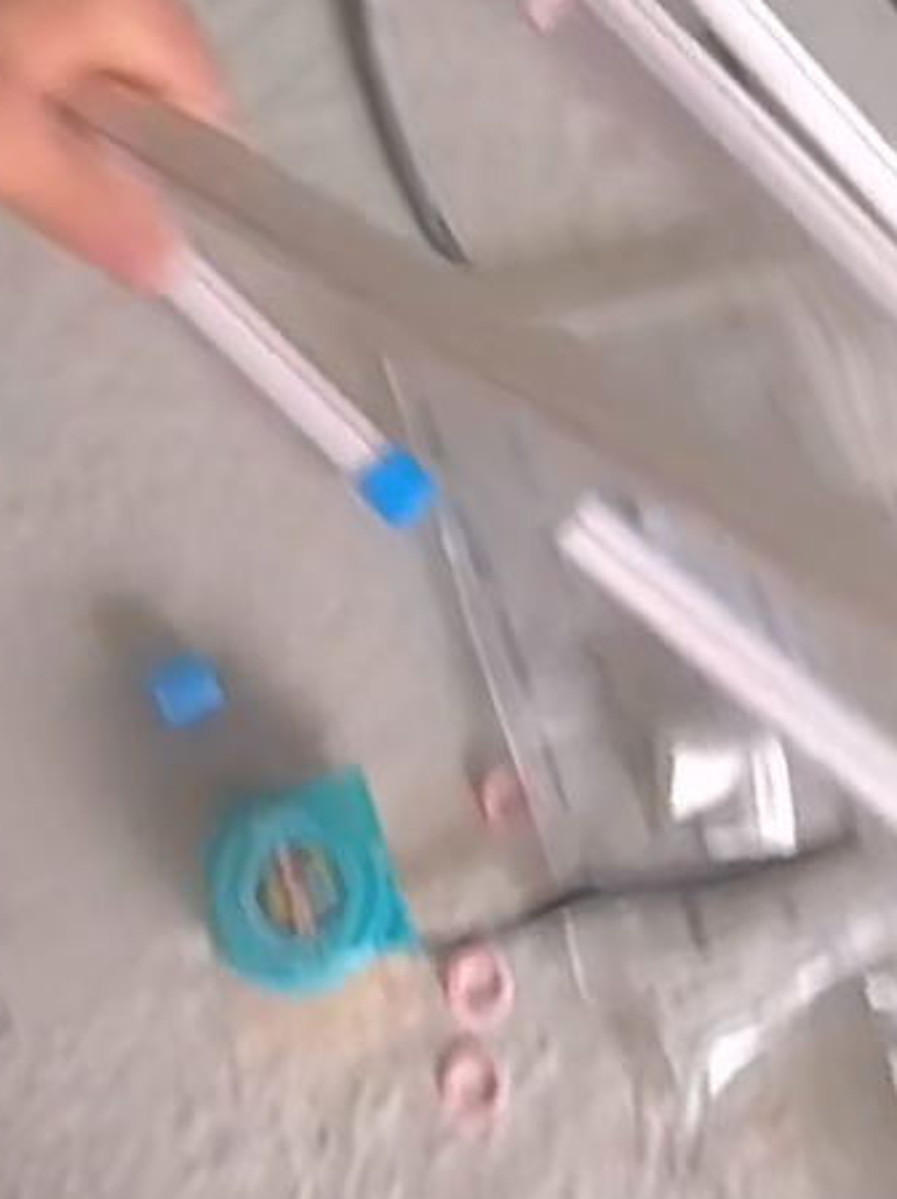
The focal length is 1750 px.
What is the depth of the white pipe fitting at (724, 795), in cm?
57.7
